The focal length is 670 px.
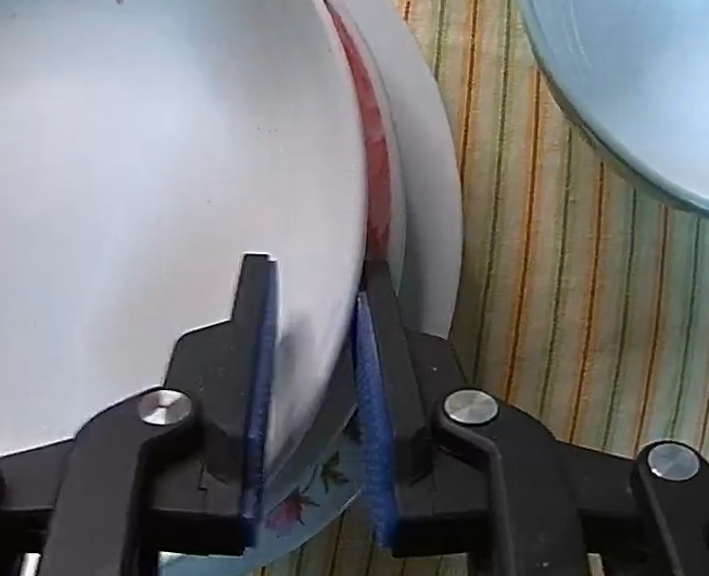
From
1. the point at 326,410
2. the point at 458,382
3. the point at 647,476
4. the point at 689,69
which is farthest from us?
the point at 689,69

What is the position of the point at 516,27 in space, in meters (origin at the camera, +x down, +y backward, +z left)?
(-0.069, -0.169, -0.046)

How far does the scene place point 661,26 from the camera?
0.497ft

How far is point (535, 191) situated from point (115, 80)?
4.44 inches

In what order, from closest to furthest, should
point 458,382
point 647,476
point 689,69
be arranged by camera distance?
1. point 647,476
2. point 458,382
3. point 689,69

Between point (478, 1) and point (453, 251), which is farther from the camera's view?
point (478, 1)

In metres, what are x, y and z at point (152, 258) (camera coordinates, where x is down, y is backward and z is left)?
(-0.006, -0.157, 0.049)

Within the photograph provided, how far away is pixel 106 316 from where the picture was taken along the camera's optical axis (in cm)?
16.2

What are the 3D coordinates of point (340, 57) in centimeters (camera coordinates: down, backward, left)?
(-4.2, -11.6, 0.2)

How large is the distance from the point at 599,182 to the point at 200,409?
0.124m

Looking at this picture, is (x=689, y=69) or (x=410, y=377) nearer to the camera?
(x=410, y=377)

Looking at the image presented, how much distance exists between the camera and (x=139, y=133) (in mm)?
157

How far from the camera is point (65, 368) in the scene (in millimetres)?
165

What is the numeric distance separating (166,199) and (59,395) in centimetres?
6.2

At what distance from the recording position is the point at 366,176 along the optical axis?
119 millimetres

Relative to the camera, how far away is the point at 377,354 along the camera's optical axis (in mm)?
97

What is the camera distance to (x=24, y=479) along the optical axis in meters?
0.072

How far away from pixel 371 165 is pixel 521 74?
7.0cm

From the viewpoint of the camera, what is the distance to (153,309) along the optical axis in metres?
0.157

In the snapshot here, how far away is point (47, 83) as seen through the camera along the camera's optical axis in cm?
16.3

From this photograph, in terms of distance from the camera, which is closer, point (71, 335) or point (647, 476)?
point (647, 476)

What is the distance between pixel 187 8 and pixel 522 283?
108 mm
